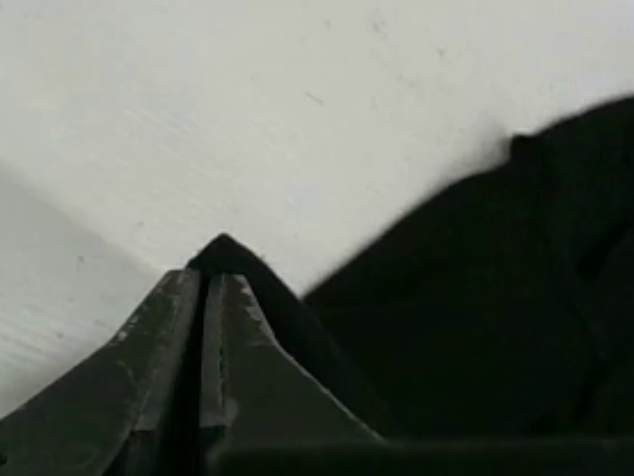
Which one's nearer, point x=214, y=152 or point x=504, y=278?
point x=214, y=152
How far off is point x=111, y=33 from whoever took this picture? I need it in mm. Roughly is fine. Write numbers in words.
three hundred fifty-two millimetres
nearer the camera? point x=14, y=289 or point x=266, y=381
point x=266, y=381
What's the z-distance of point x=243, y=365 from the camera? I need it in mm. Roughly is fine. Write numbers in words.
ninety-nine millimetres
